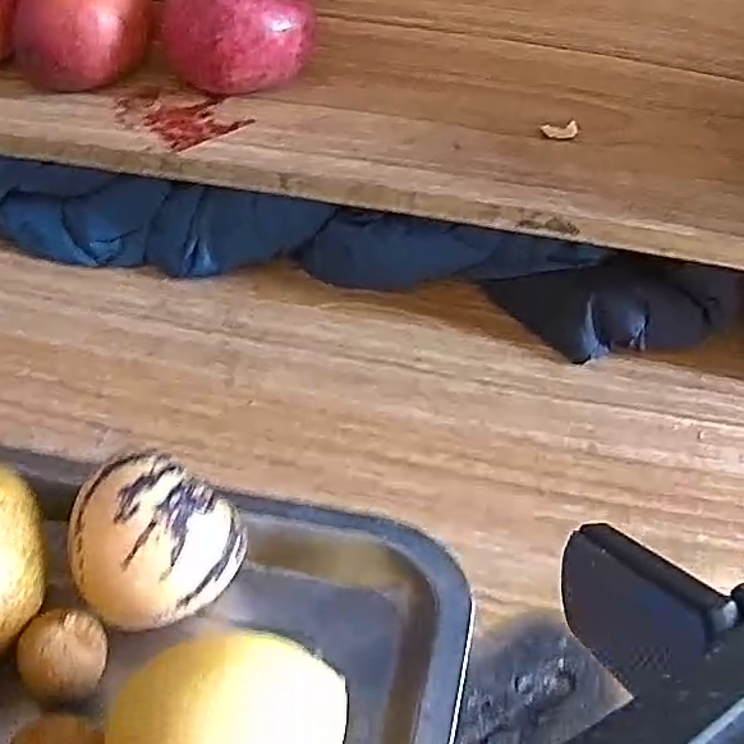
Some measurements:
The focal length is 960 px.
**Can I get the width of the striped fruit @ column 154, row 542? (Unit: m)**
Around 0.052 meters.

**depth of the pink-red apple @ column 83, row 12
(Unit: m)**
Around 0.418 meters.

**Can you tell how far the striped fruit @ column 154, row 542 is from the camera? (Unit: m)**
Around 0.270 meters.

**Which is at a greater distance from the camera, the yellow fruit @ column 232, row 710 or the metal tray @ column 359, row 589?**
The metal tray.

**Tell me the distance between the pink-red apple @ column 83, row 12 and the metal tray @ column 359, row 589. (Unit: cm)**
Around 27.8 centimeters.

